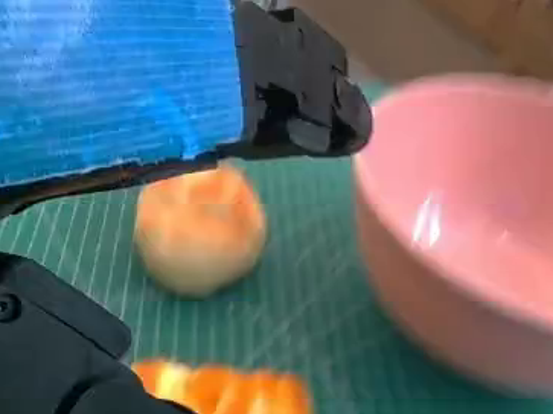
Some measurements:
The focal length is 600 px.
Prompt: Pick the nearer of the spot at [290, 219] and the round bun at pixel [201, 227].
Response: The round bun at pixel [201, 227].

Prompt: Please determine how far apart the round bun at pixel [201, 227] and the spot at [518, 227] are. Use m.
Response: Approx. 0.202 meters.

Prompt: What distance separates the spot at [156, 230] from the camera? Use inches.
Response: Approx. 12.4 inches.

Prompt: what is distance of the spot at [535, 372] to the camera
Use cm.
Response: Approx. 24.6 centimeters.

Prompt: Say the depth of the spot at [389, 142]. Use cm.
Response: Approx. 34.0 centimeters.

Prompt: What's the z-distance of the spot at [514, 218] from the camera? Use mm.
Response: Approx. 381 millimeters.

